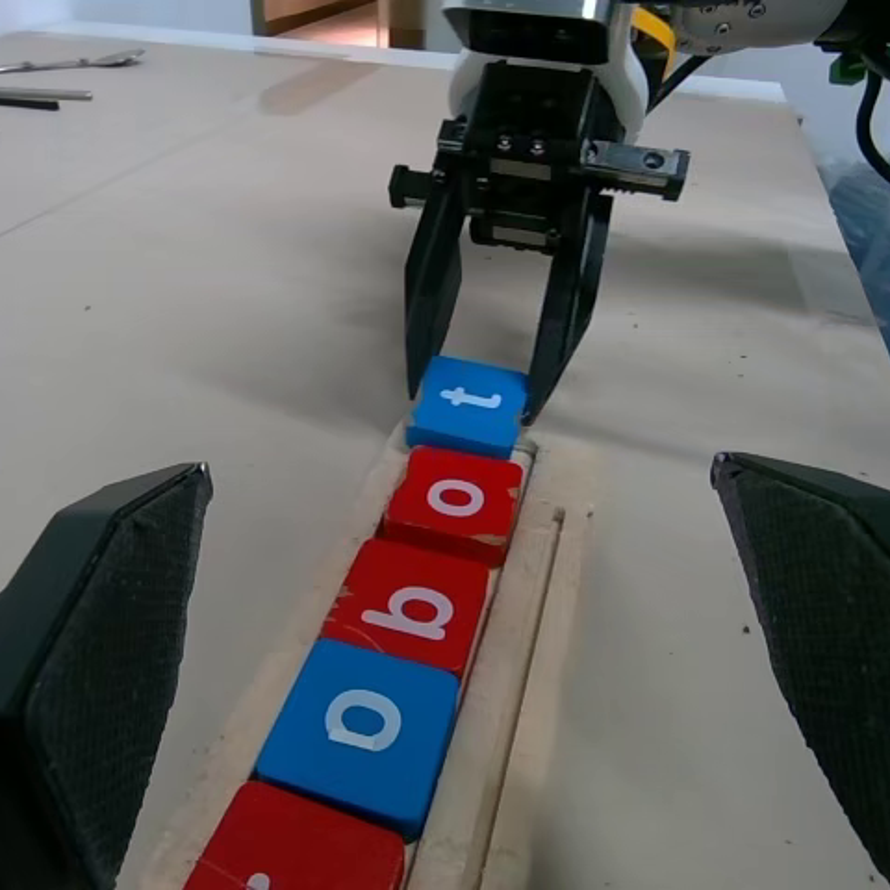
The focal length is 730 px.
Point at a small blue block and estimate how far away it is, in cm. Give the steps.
Location: (362, 727)
Opposite edges: (288, 698), (442, 762)
Apparent size = √((442 − 288)² + (762 − 698)²) = 167 px
Actual size ≈ 3.1 cm
Depth = focal length × actual size ÷ apparent size = 730 × 3.1 ÷ 167 = 13.6 cm
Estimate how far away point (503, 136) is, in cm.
22.0
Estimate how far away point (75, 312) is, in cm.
27.8
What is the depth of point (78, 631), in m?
0.07
